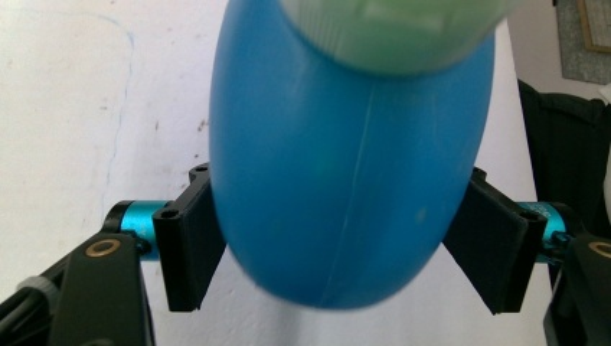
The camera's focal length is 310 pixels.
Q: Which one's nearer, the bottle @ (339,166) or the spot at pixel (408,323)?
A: bottle @ (339,166)
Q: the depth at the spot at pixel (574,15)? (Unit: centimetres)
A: 115.0
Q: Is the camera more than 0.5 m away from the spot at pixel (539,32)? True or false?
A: True.
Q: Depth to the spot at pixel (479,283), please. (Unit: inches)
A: 3.3
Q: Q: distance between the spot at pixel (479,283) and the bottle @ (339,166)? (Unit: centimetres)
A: 5.4
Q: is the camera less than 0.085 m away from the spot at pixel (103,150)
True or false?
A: False.
